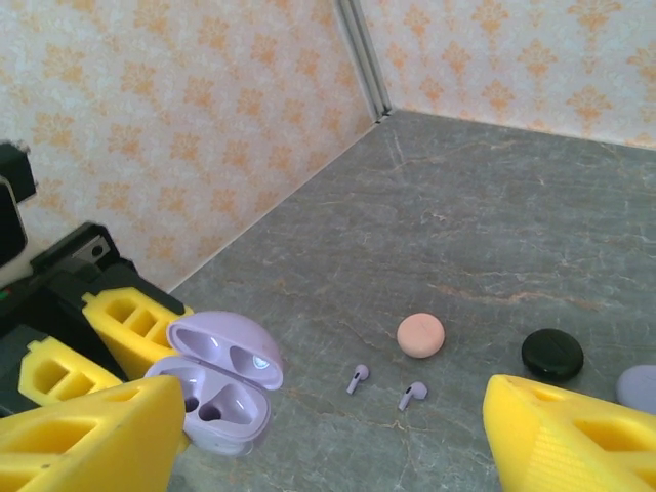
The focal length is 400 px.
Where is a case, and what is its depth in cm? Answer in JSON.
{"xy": [220, 395], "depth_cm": 14.1}
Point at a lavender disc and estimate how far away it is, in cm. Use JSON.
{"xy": [641, 390], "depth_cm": 30.7}
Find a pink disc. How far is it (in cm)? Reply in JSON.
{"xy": [420, 334], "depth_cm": 41.2}
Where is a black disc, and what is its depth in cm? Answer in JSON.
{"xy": [551, 355], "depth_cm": 35.0}
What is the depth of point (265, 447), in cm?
41.2
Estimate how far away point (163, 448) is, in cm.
8.4
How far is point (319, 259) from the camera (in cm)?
58.9
